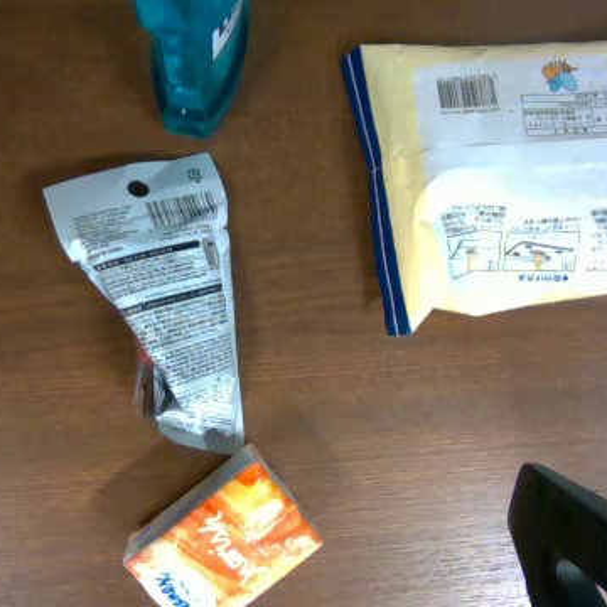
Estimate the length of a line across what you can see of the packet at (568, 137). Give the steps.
True size: about 11.7 cm
Edge pixels: (563, 45), (579, 297)
Apparent size = sqrt((579 - 563)^2 + (297 - 45)^2) = 253 px
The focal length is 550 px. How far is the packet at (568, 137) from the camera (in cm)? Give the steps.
Depth = focal length * true size / apparent size = 550 * 11.7 / 253 = 25.4 cm
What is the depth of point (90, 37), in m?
0.260
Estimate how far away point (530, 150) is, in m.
0.240
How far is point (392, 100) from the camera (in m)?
0.247
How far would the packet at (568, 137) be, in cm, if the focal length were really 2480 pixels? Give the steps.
Depth = focal length * true size / apparent size = 2480 * 11.7 / 253 = 114.7 cm
